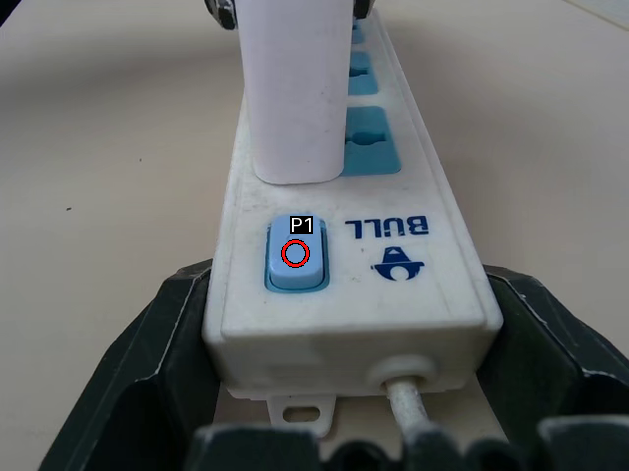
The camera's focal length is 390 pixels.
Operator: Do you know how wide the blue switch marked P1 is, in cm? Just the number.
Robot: 1.2
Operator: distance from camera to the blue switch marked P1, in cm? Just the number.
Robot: 7.6
